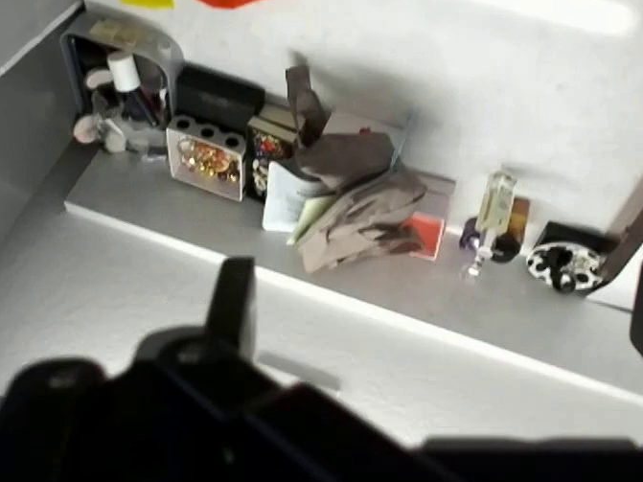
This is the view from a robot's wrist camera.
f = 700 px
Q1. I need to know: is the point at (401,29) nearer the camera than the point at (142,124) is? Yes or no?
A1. Yes.

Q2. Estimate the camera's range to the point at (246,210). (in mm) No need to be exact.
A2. 997

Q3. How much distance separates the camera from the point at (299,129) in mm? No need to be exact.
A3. 863

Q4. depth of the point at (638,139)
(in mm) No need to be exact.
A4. 752

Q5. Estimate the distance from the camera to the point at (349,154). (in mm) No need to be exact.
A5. 793

